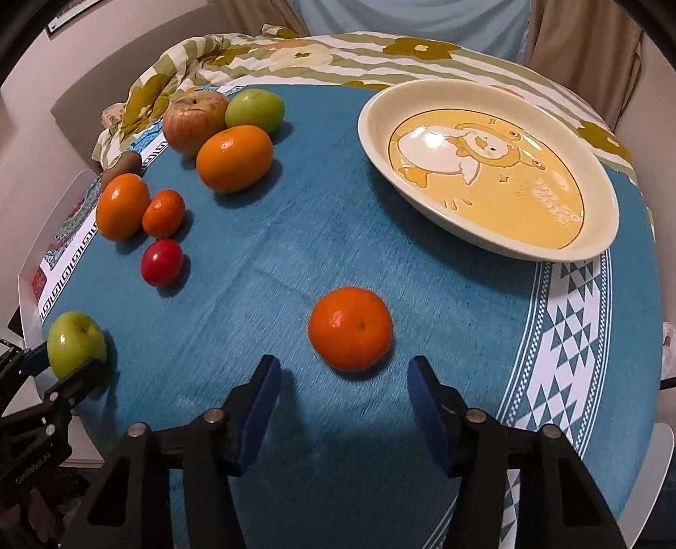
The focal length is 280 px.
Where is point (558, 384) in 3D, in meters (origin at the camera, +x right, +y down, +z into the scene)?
(0.117, 0.056, 0.102)

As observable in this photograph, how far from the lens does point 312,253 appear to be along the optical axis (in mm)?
158

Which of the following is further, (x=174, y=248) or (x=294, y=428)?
(x=174, y=248)

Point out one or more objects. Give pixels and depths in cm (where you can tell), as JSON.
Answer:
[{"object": "small dimpled orange mandarin", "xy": [350, 328], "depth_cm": 10.7}, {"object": "woven teal cloth", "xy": [297, 238], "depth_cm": 16.4}, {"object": "glossy cream ceramic plate", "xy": [605, 238]}]

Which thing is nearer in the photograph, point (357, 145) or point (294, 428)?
point (294, 428)

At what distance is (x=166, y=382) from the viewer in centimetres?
13.2

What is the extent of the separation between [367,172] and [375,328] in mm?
121

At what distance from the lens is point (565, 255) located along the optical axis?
0.323 ft

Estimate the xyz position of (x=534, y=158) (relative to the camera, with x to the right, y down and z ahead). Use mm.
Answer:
(163, -101, 171)

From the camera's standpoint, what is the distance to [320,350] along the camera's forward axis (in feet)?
0.37

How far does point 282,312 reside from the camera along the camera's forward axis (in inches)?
5.63

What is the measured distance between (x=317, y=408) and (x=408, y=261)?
0.296 feet

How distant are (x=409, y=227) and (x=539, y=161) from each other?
14.4 centimetres

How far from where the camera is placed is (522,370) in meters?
0.11

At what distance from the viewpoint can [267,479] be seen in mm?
102

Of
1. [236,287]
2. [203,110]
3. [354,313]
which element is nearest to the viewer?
[354,313]

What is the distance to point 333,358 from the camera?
0.359ft

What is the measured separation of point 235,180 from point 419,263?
0.430 ft
